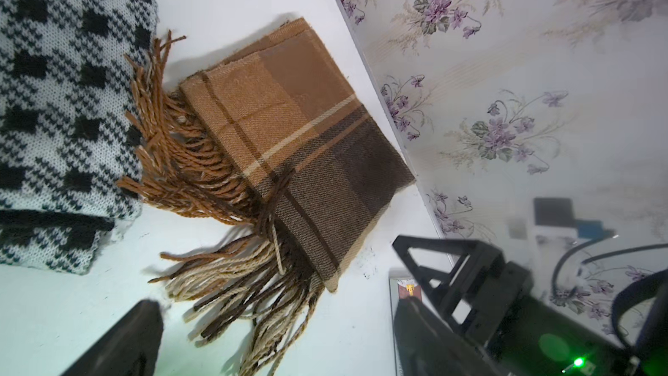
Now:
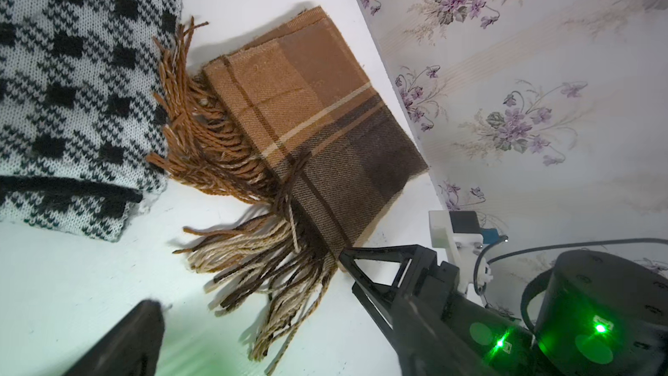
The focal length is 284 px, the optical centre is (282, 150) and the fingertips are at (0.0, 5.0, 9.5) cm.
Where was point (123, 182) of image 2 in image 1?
[91, 211]
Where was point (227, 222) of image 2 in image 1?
[207, 246]
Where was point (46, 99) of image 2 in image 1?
[4, 124]
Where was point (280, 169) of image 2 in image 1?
[263, 188]
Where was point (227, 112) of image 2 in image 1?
[206, 129]
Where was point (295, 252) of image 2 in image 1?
[280, 274]
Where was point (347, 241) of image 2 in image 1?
[334, 259]
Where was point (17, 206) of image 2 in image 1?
out of view
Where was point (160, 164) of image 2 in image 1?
[133, 189]
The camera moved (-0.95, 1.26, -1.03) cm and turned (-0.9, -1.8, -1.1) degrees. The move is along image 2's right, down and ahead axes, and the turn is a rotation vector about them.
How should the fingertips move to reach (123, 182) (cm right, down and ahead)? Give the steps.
Same point in image 1: (91, 211)
Lens distortion: small
Without the rotation = (91, 211) rotated by (0.9, 1.8, 1.1) degrees = (103, 202)
Shift in x = 103 - 123 = -20 px
Pixels from centre = 103 - 282 = -179 px
Depth = (focal length * move right - pixels from centre * move ahead) / shift = (284 * (-0.95) - (-179) * (-1.03)) / (-20) = (-269.8 - 184.37) / (-20) = -454.17 / (-20) = 22.7 cm
Right of the camera ≈ -12.7 cm
Down from the camera ≈ 2.4 cm
Offset = (right, down, depth) - fingertips = (-12.7, 2.4, 22.7) - (0.0, 5.0, 9.5) = (-12.7, -2.6, 13.2) cm
Between the fingers? no
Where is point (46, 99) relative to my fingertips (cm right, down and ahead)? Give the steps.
Same point in image 1: (4, 124)
Lens distortion: small
Without the rotation = (4, 124) rotated by (0.9, 1.8, 1.1) degrees = (21, 115)
Shift in x = 21 - 46 = -25 px
Pixels from centre = 21 - 282 = -261 px
Depth = (focal length * move right - pixels from centre * move ahead) / shift = (284 * (-0.95) - (-261) * (-1.03)) / (-25) = (-269.8 - 268.83) / (-25) = -538.63 / (-25) = 21.5 cm
Right of the camera ≈ -17.9 cm
Down from the camera ≈ -3.6 cm
Offset = (right, down, depth) - fingertips = (-17.9, -3.6, 21.5) - (0.0, 5.0, 9.5) = (-17.9, -8.6, 12.0) cm
Between the fingers? no
